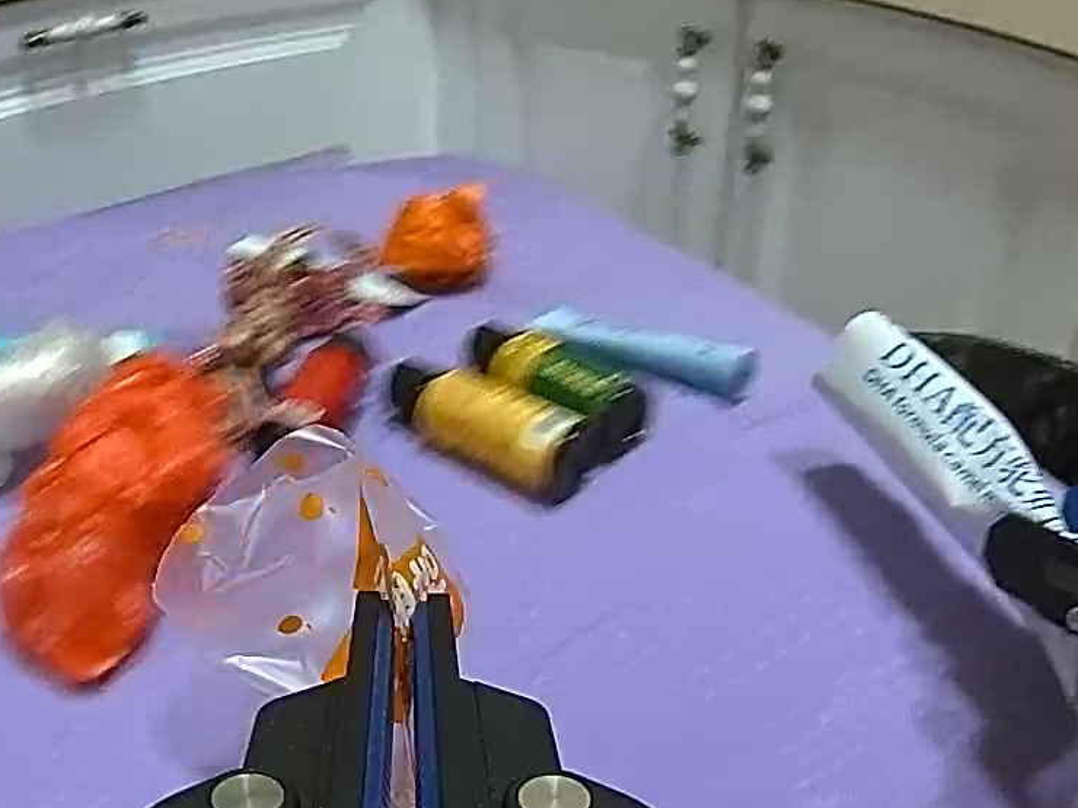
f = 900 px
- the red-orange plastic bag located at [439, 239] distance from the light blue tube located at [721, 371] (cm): 13.0
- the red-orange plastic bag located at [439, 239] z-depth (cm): 36.5
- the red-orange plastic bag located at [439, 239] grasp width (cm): 4.7
